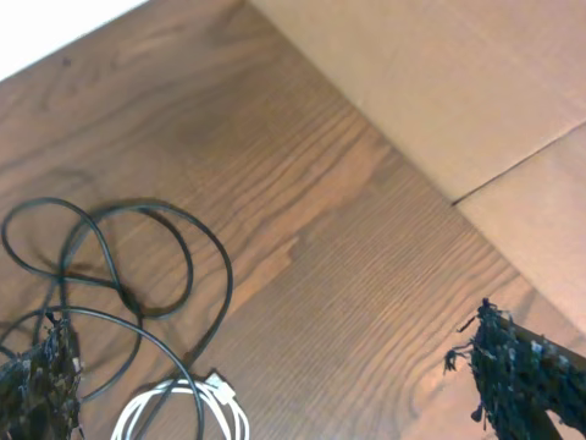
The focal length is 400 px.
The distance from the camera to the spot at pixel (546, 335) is 0.417m.
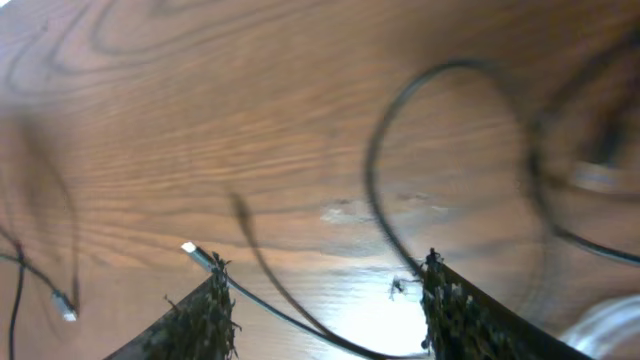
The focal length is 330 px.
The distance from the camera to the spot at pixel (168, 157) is 0.302m.
